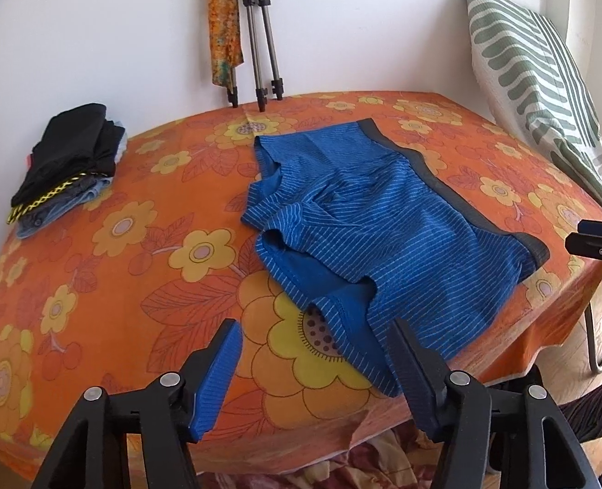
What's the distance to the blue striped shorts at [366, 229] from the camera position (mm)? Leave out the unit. 269
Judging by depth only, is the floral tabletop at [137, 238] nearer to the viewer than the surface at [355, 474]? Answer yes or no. Yes.
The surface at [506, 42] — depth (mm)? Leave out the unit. 439
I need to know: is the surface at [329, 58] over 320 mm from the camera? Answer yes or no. Yes.
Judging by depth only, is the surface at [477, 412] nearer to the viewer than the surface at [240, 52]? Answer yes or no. Yes.
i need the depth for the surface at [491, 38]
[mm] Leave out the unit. 469
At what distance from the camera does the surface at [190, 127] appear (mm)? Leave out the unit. 533
